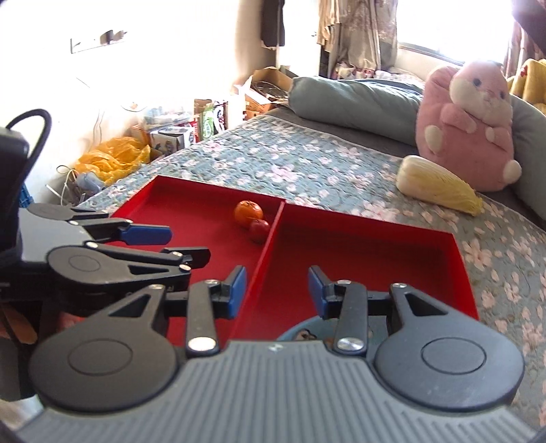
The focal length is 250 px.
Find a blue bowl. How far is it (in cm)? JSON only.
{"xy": [293, 332], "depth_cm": 21.0}
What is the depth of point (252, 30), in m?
1.762
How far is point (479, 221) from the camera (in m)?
0.397
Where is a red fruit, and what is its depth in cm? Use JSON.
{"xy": [258, 230], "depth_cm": 33.8}
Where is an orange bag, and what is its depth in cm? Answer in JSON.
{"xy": [113, 158], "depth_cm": 102.6}
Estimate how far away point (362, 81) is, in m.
0.805
